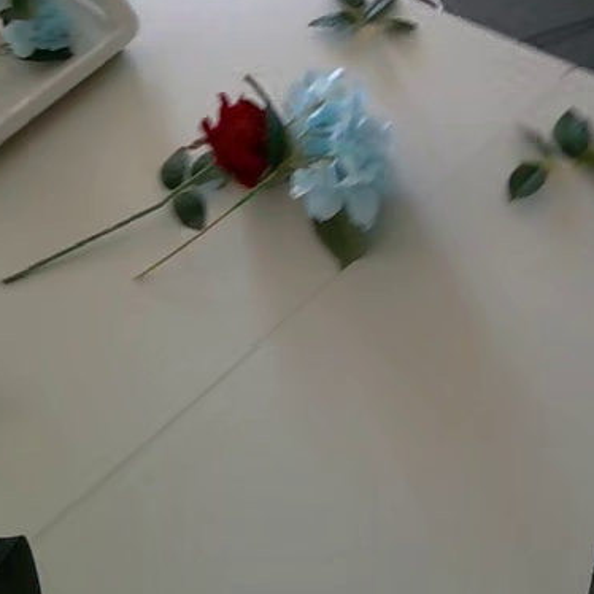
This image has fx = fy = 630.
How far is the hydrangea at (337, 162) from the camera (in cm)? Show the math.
Physical size ≈ 12.5 cm
Edges: (337, 70), (337, 213)
Size in pixels = 213 - 70 = 143 px
Distance = focal length × physical size / size in pixels = 630 × 12.5 / 143 = 55.1 cm
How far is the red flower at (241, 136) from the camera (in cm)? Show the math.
Physical size ≈ 6.9 cm
Edges: (221, 167), (260, 107)
Size in pixels = √((260 - 221)² + (167 - 107)²) = 72 px
Distance = focal length × physical size / size in pixels = 630 × 6.9 / 72 = 60.4 cm
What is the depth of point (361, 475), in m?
0.44
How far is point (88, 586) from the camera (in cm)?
46.0
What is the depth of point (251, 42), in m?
0.77
